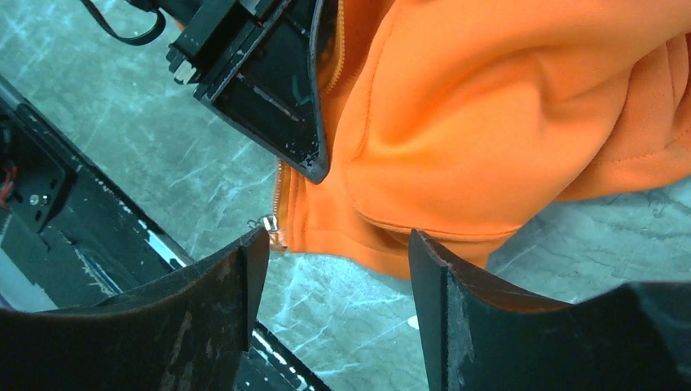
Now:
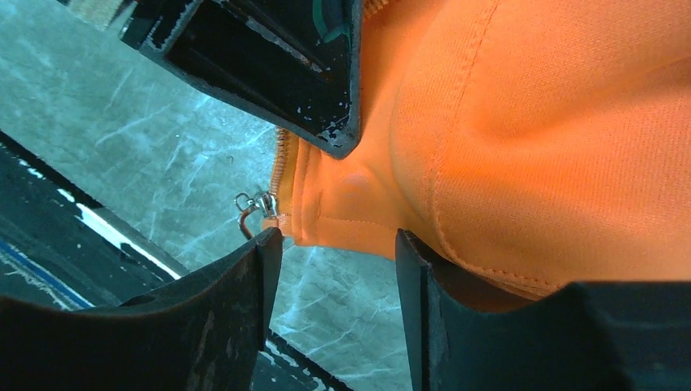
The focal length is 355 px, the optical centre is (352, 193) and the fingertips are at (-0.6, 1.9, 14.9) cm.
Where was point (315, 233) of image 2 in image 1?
[303, 242]
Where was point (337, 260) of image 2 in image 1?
[318, 263]
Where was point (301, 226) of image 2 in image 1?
[293, 238]
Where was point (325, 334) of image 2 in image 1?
[308, 331]
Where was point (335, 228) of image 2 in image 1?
[316, 237]
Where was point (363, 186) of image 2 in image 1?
[331, 205]
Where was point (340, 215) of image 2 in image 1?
[319, 226]
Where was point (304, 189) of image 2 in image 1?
[295, 209]
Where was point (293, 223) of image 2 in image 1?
[288, 236]
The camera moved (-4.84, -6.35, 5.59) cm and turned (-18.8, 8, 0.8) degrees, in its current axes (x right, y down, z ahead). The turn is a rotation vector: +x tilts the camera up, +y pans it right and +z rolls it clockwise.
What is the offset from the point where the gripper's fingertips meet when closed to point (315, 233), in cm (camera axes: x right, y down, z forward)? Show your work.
Same point in image 1: (303, 242)
Lens distortion: small
With the camera's turn undone = (303, 242) rotated by (18.8, -8, -0.8) degrees = (250, 125)
Parallax in y = 125 - 233 = -108 px
Pixels from centre = 125 - 193 = -68 px
Depth = (focal length × move down - pixels from centre × move ahead) / parallax = (355 × (-6.35) - (-68) × 5.59) / (-108) = (-2254.25 - (-380.12)) / (-108) = -1874.13 / (-108) = 17.4 cm
Right of the camera = (x - centre x) × depth / focal length = (315 - 352) × 17.4 / 355 = -1.8 cm
Down from the camera = (y - centre y) × depth / focal length = (233 - 193) × 17.4 / 355 = 2.0 cm
Offset = (right, down, depth) - fingertips = (-1.8, 2.0, 17.4) - (-0.6, 1.9, 14.9) = (-1.2, 0.1, 2.5) cm
Would closing now pinch that exact spot? no
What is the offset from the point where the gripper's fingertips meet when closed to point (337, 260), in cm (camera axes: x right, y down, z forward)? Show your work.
Same point in image 1: (318, 263)
Lens distortion: small
With the camera's turn undone = (318, 263) rotated by (18.8, -8, -0.8) degrees = (267, 146)
Parallax in y = 146 - 260 = -114 px
Pixels from centre = 146 - 193 = -47 px
Depth = (focal length × move down - pixels from centre × move ahead) / parallax = (355 × (-6.35) - (-47) × 5.59) / (-114) = (-2254.25 - (-262.73)) / (-114) = -1991.52 / (-114) = 17.5 cm
Right of the camera = (x - centre x) × depth / focal length = (337 - 352) × 17.5 / 355 = -0.7 cm
Down from the camera = (y - centre y) × depth / focal length = (260 - 193) × 17.5 / 355 = 3.3 cm
Offset = (right, down, depth) - fingertips = (-0.7, 3.3, 17.5) - (-0.6, 1.9, 14.9) = (-0.1, 1.4, 2.6) cm
Would closing now pinch that exact spot? no
